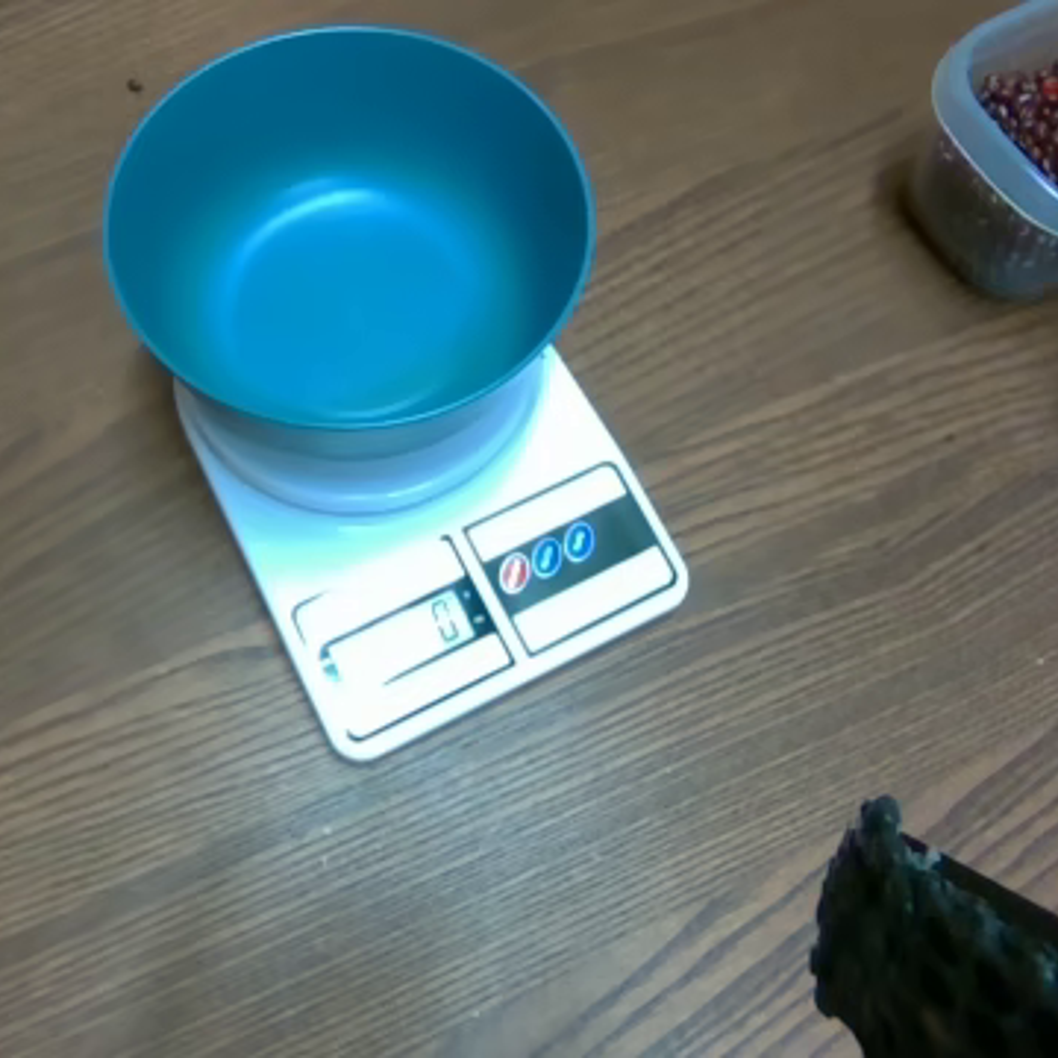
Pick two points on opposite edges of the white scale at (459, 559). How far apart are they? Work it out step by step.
Real size ~ 15.2 cm
Edge pixels: (257, 582), (596, 412)
Apparent size = sqrt((596 - 257)**2 + (582 - 412)**2) = 379 px
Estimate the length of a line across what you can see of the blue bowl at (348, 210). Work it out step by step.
Real size ~ 16.6 cm
Edge pixels: (107, 227), (592, 227)
Apparent size = 592 - 107 = 485 px
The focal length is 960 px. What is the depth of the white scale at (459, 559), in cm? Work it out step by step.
Distance = focal length * real size / apparent size = 960 * 15.2 / 379 = 38.5 cm
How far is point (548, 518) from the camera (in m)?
0.372
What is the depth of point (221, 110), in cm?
35.6
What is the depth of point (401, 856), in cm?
34.6
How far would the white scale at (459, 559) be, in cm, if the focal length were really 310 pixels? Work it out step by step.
Distance = focal length * real size / apparent size = 310 * 15.2 / 379 = 12.4 cm
